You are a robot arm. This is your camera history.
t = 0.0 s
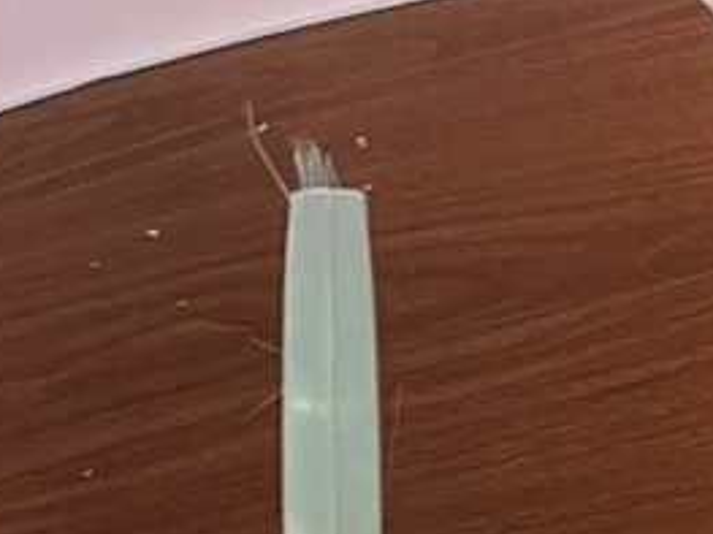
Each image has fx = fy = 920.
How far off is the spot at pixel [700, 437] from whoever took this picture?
Its depth is about 31.2cm.
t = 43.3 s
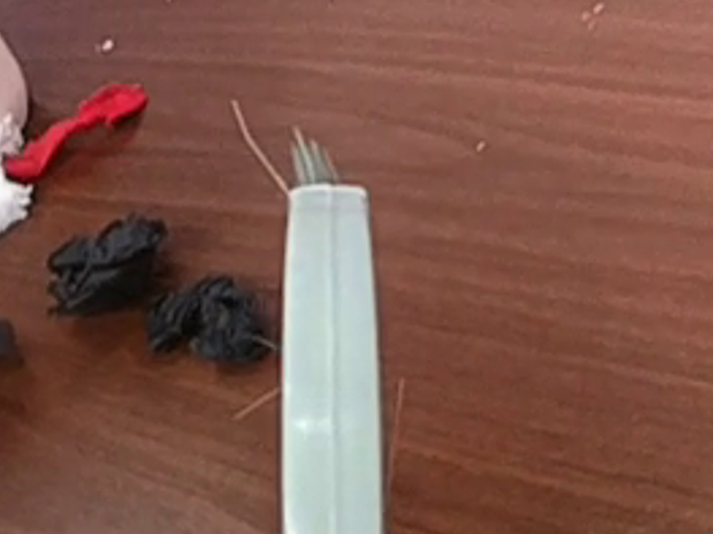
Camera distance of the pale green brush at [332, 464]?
It's roughly 8.9cm from the lens.
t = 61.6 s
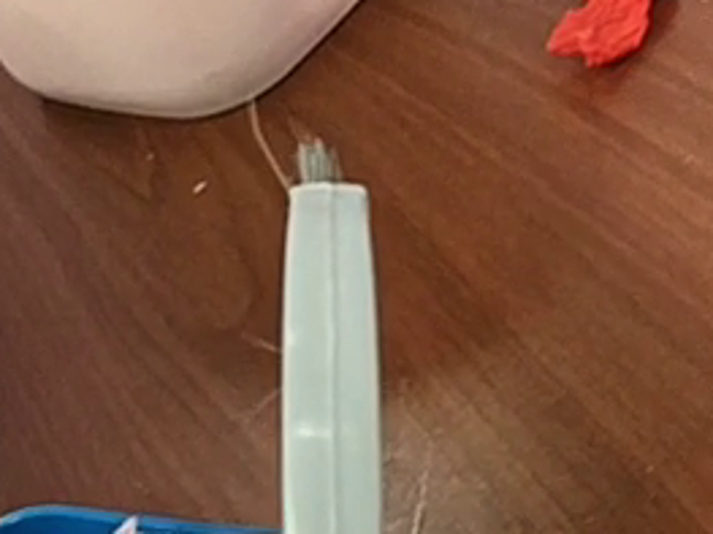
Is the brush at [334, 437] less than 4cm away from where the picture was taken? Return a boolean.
False
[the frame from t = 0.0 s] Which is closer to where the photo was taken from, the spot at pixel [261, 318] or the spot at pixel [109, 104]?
The spot at pixel [261, 318] is the nearer one.
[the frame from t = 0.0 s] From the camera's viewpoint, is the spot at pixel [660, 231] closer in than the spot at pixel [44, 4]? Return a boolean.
True
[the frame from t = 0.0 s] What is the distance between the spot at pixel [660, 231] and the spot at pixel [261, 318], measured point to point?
It's about 17.6cm.
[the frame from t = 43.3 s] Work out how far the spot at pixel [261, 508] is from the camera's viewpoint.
Depth: 30.2cm.
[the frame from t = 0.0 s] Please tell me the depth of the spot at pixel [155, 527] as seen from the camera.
It's roughly 32.5cm from the lens.
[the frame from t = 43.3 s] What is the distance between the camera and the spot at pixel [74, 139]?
Depth: 47.1cm.
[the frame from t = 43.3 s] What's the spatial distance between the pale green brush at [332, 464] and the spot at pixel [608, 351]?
Around 23.0cm.
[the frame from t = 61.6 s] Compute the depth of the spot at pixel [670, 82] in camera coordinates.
Somewhere near 31.5cm.
